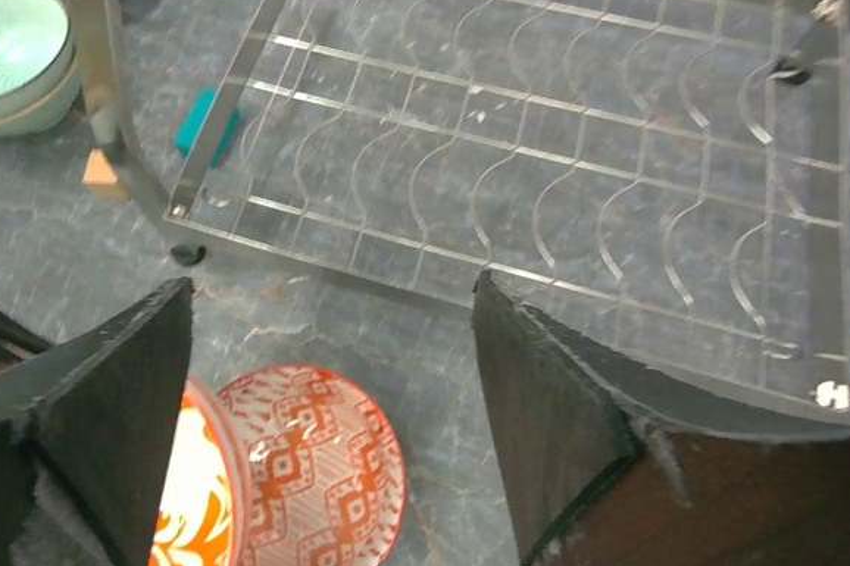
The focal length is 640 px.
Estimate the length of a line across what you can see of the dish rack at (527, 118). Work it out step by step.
Actual span ≈ 37.6 cm
Edge pixels: (246, 35), (843, 209)
Apparent span = √((843 - 246)² + (209 - 35)²) = 622 px
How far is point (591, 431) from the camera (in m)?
0.078
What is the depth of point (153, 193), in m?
0.348
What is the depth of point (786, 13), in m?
0.422
